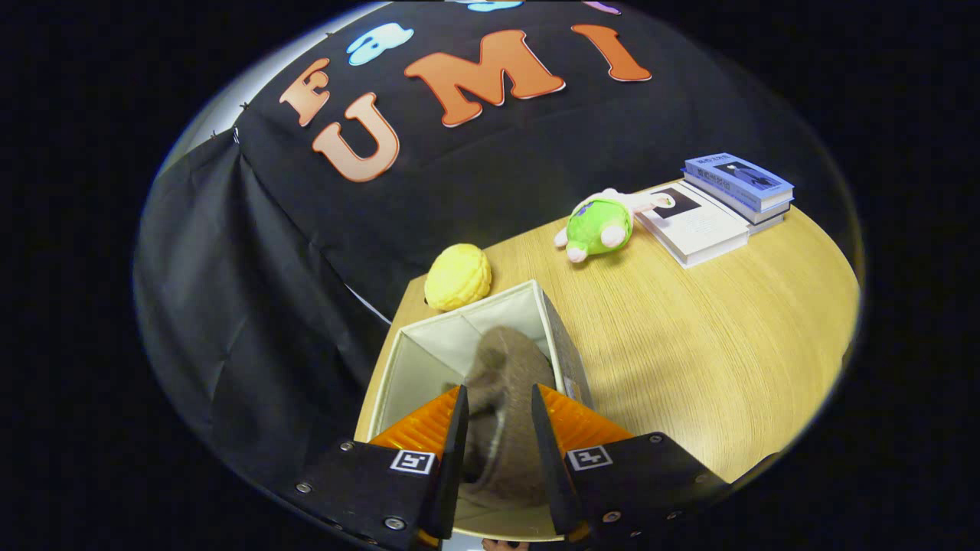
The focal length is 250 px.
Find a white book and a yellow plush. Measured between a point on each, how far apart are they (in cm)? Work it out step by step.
White book: pixel (699, 228), depth ≈ 33.8 cm
Yellow plush: pixel (457, 280), depth ≈ 49.7 cm
Gap in the image plane ≈ 46.4 cm
Depth gap = 49.7 − 33.8 = 15.9 cm
Total distance = √(gap in the image plane² + depth gap²) = √(46.4² + 15.9²) = 49.0 cm
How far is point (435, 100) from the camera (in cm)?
47.5
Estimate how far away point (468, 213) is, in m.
0.72
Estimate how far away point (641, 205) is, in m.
0.38
